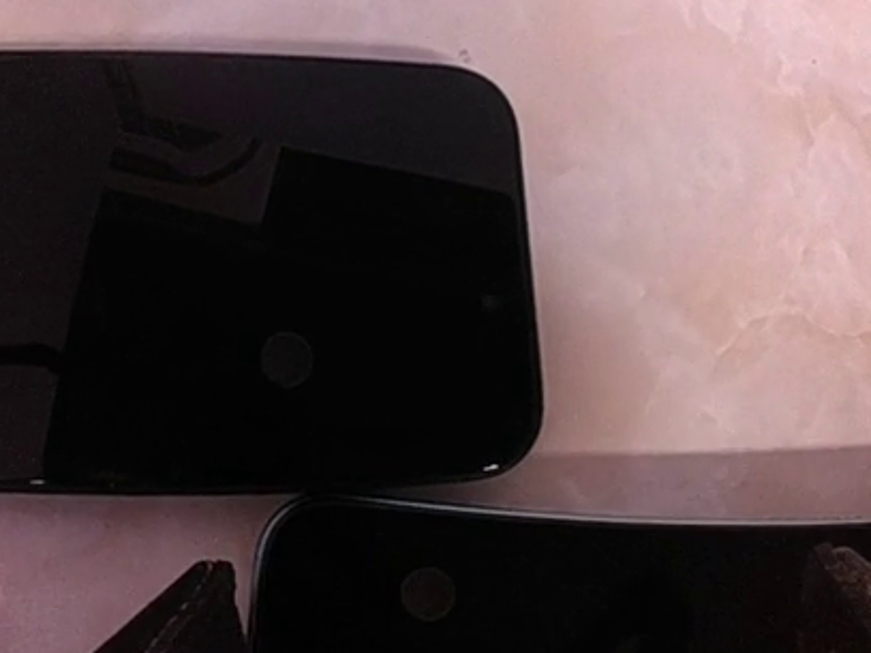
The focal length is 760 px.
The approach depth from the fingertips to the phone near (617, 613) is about 1.0 centimetres.
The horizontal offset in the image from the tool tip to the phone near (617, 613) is 1.5 centimetres to the right.
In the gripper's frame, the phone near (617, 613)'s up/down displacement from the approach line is 1.7 centimetres down.
